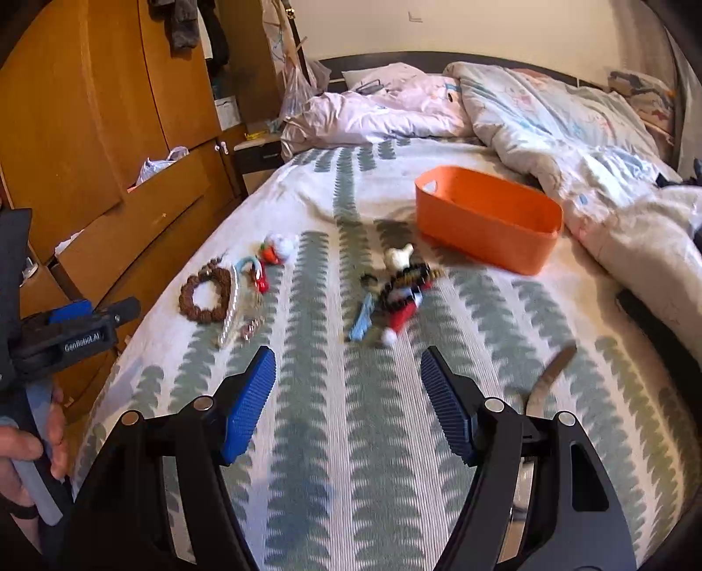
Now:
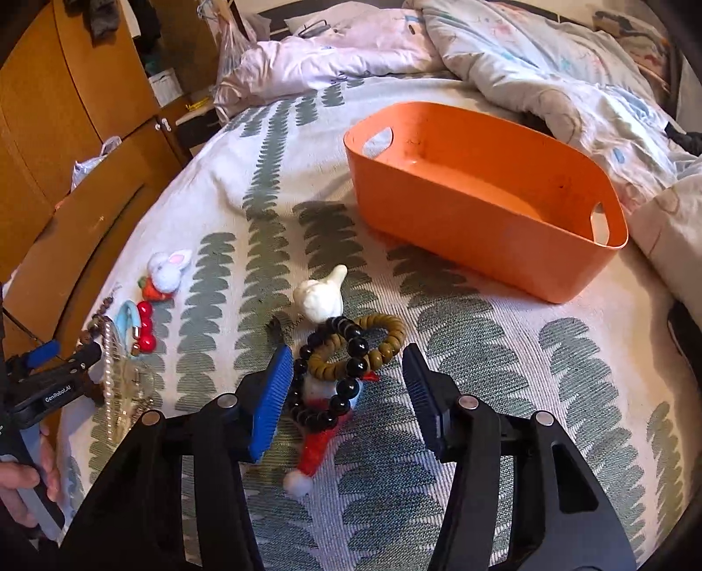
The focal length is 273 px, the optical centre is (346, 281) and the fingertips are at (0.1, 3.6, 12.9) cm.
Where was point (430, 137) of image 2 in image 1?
[459, 189]
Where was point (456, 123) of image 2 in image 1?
[474, 180]
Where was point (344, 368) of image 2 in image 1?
[415, 280]
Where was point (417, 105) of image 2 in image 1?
[453, 168]
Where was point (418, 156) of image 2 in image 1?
[450, 200]
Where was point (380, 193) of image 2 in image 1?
[433, 214]
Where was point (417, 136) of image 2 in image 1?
[450, 188]
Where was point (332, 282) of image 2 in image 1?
[406, 251]
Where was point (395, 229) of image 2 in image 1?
[440, 235]
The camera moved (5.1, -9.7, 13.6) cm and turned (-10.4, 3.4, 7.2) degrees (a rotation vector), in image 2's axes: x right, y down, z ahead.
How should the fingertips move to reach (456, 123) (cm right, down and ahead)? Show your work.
Same point in image 1: (474, 180)
Lens distortion: too large to triangulate
Depth ~ 20.9 cm
Right of the camera ~ 10.2 cm
Down from the camera ~ -14.9 cm
From the fingertips = (right, down, depth) - fingertips = (10.2, -14.9, 20.9) - (0.1, 3.6, 12.9) = (10.1, -18.5, 8.0) cm
Between the fingers? no
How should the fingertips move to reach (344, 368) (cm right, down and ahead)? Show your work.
Same point in image 1: (415, 280)
Lens distortion: small
With the camera's turn undone = (415, 280) rotated by (10.4, -3.4, -7.2) degrees = (395, 223)
Shift in y = 223 - 368 = -145 px
Pixels from centre = 223 - 281 = -58 px
Depth = (focal length * move down - pixels from centre * move ahead) / shift = (273 * (-9.7) - (-58) * 13.6) / (-145) = (-2648.1 - (-788.8)) / (-145) = -1859.3 / (-145) = 12.8 cm
Right of the camera = (x - centre x) * depth / focal length = (344 - 346) * 12.8 / 273 = -0.1 cm
Down from the camera = (y - centre y) * depth / focal length = (368 - 281) * 12.8 / 273 = 4.1 cm
From the fingertips = (right, down, depth) - fingertips = (-0.1, 4.1, 12.8) - (0.1, 3.6, 12.9) = (-0.2, 0.5, -0.1) cm
Between the fingers? yes
